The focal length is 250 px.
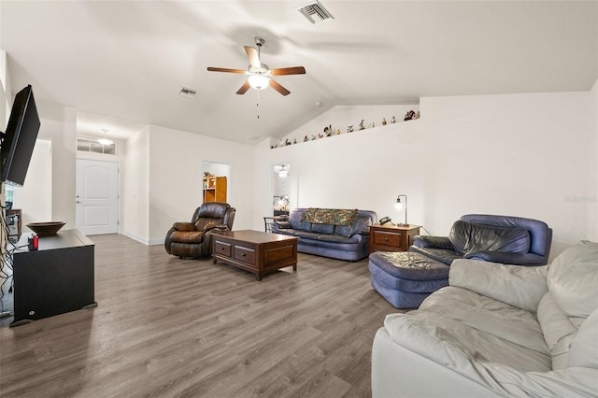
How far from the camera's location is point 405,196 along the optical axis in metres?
4.75

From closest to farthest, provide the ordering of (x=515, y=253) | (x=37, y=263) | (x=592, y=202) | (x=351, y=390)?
1. (x=351, y=390)
2. (x=37, y=263)
3. (x=515, y=253)
4. (x=592, y=202)

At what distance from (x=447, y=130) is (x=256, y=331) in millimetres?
4253

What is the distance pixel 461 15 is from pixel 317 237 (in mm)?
3542

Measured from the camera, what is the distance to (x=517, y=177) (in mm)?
3711

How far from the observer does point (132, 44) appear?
344 centimetres

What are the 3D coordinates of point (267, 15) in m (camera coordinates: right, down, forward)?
(-0.36, -2.12, 2.90)

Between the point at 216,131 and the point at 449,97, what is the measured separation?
5.15 meters

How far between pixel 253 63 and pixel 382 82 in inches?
89.8

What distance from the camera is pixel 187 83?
4473mm

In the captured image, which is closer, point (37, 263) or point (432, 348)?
point (432, 348)

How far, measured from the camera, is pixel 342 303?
2609 millimetres

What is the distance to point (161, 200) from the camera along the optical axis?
583 centimetres

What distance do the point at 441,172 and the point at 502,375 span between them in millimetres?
4121

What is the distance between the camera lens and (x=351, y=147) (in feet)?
18.2

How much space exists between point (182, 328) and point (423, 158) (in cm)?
442

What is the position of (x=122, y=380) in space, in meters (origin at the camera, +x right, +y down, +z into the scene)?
(-1.04, 1.08, 1.49)

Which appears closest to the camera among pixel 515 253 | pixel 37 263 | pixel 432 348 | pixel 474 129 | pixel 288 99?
pixel 432 348

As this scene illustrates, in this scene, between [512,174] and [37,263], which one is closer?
[37,263]

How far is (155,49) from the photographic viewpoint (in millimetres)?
3576

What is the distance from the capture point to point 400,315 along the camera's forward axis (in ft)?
3.42

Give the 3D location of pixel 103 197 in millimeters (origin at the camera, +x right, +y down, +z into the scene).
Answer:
(-5426, -39, 6977)

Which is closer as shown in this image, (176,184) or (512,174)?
(512,174)
